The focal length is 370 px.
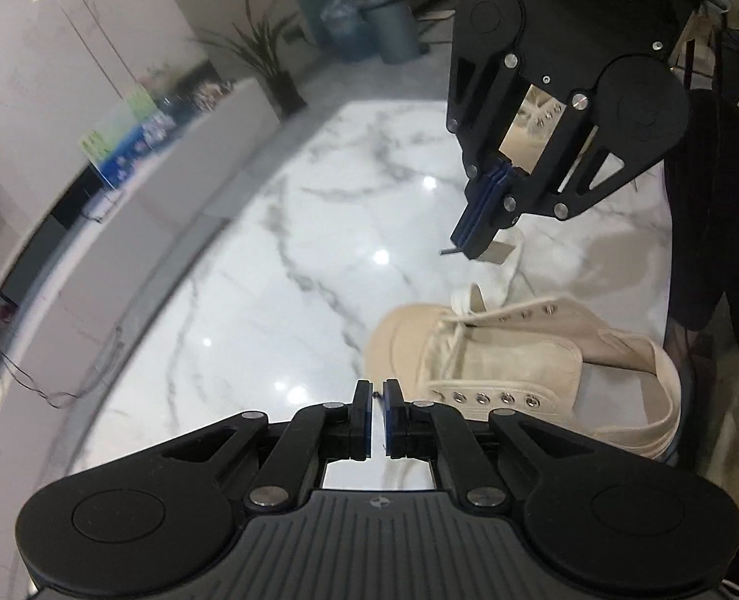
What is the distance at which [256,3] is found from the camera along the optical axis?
52.22 inches

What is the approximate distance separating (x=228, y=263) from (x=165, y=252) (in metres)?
1.071

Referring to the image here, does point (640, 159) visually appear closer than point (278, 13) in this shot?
Yes

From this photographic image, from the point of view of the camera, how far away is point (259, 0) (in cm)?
132.9

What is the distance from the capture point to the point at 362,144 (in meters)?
0.551

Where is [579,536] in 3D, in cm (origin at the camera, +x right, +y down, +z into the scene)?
(3.1, 3.5, 4.0)

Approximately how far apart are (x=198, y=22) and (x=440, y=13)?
1829 mm

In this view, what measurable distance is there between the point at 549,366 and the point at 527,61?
0.625 feet

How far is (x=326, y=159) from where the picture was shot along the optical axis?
558 mm

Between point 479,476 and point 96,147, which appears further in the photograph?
point 96,147

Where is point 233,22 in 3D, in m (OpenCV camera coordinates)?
(-0.672, -1.356, 1.339)

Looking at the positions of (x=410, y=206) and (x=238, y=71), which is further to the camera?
(x=238, y=71)

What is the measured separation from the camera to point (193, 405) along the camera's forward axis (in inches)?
14.68

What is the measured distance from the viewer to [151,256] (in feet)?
4.236

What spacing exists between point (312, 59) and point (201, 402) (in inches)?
89.39

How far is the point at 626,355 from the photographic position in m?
0.201

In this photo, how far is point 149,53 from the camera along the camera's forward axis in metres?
1.145

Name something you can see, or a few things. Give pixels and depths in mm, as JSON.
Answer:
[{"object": "low white TV cabinet", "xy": [138, 168], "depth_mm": 1272}, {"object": "white marble table", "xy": [282, 267], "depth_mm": 446}, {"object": "beige canvas shoe", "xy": [514, 361], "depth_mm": 240}]
